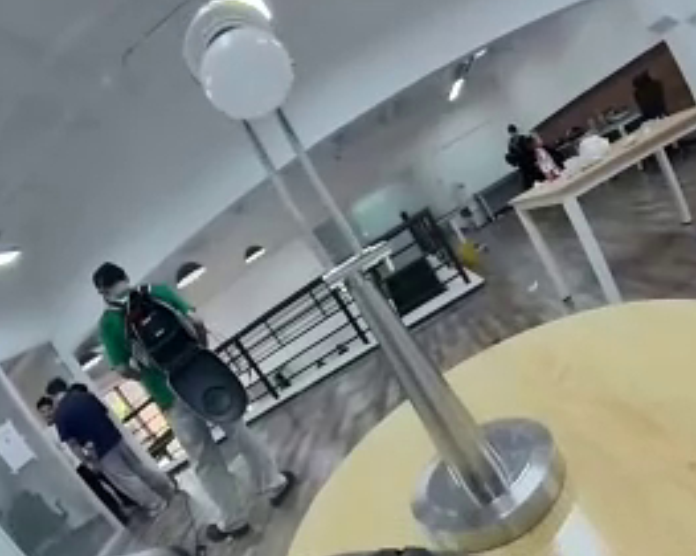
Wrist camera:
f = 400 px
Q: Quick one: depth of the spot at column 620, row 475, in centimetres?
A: 24.4cm
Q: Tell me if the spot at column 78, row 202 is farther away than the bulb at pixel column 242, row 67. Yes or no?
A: yes
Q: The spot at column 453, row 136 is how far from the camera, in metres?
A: 5.128m
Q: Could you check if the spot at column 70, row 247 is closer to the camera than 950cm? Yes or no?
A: yes
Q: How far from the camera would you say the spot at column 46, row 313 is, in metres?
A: 4.683m
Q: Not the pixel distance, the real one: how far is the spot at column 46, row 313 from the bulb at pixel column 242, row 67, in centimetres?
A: 592.2cm
